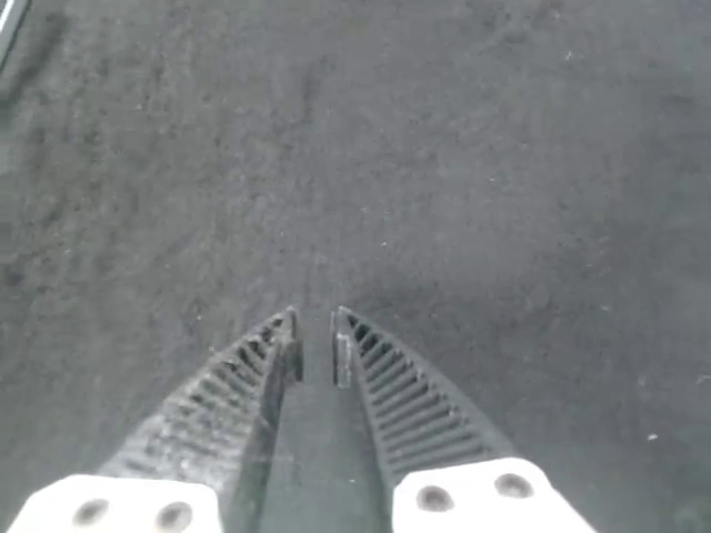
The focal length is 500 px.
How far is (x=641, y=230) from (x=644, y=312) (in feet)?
0.082

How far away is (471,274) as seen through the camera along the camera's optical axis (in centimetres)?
15.0

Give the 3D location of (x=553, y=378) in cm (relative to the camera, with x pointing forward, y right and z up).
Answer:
(14.5, 5.9, -3.4)

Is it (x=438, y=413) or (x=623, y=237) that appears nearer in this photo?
(x=438, y=413)

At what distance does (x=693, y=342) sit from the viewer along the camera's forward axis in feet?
0.490

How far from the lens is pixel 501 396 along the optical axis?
0.142 m

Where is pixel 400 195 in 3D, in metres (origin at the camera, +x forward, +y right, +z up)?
(0.154, 0.016, 0.020)

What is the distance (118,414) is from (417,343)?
0.285 ft

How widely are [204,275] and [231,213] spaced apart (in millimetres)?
20

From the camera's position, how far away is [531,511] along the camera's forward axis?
7.3 cm

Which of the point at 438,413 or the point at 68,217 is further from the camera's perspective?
the point at 68,217

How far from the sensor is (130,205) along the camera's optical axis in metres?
0.154

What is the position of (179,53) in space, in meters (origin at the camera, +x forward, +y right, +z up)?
(0.163, -0.055, 0.066)

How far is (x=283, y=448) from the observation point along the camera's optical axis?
0.460 feet

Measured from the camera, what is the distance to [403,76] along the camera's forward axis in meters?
0.161

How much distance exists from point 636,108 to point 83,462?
0.645 ft

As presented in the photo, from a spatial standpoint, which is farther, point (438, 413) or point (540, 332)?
point (540, 332)

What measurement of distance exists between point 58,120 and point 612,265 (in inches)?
6.97

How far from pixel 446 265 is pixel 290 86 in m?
0.075

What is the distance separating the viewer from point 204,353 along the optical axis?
0.145 m

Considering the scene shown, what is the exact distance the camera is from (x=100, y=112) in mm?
160
